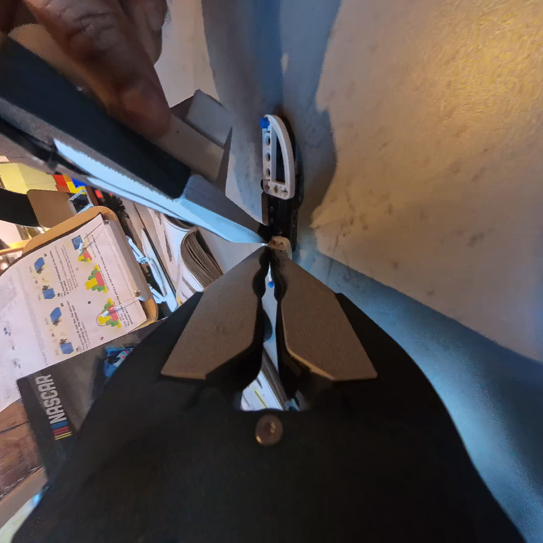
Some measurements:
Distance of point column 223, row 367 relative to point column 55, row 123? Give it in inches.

3.3

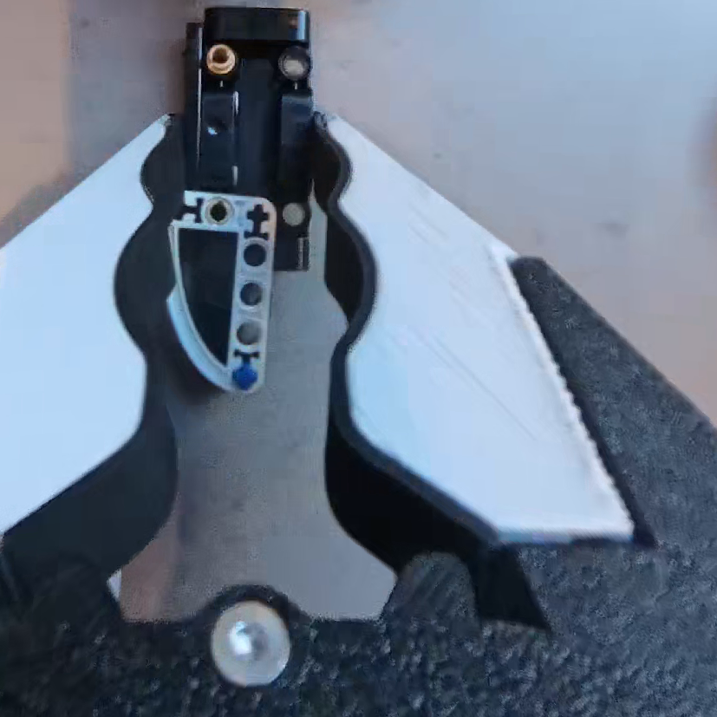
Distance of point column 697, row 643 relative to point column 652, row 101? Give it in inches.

5.8

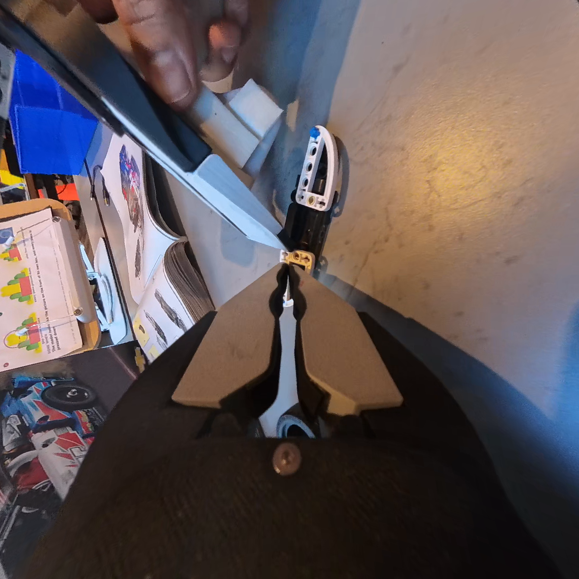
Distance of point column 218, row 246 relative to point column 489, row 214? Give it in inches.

7.8

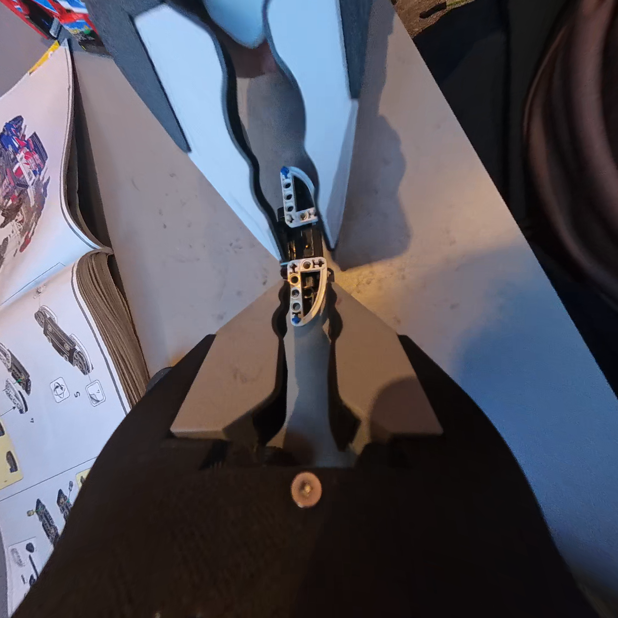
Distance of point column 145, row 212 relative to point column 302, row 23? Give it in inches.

7.4

